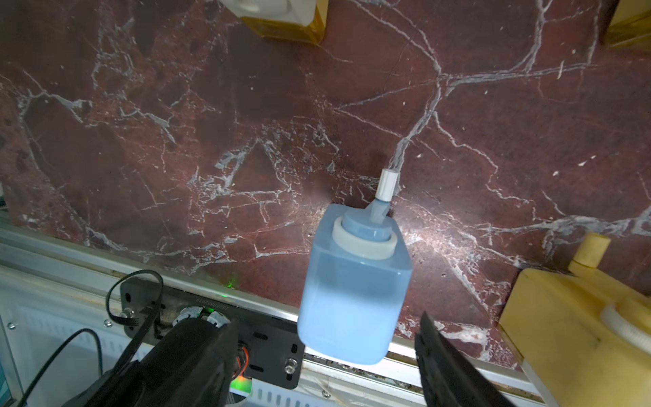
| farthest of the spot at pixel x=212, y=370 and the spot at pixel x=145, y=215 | The spot at pixel x=145, y=215. |
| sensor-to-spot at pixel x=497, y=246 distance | 175 mm. |
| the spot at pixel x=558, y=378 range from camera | 132 mm. |
